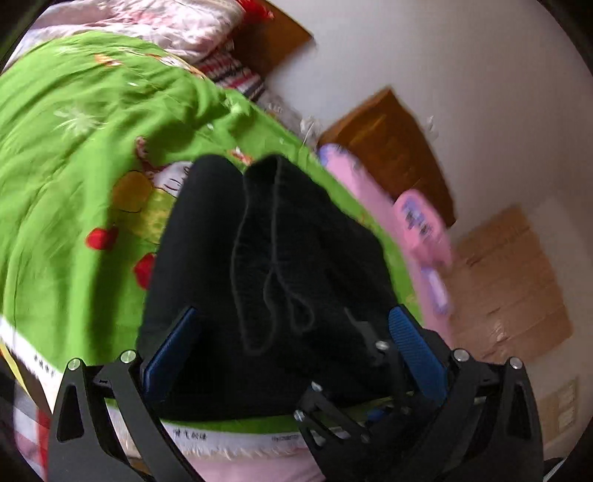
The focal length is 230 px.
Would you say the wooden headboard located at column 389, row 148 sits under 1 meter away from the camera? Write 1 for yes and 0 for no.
0
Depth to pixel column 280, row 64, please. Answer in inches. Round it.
46 inches
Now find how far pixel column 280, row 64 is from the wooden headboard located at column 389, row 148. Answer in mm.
998 millimeters
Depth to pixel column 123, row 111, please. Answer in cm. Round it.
15 centimeters
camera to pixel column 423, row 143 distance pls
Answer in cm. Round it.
151 centimeters
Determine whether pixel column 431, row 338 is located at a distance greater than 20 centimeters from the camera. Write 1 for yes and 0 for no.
0
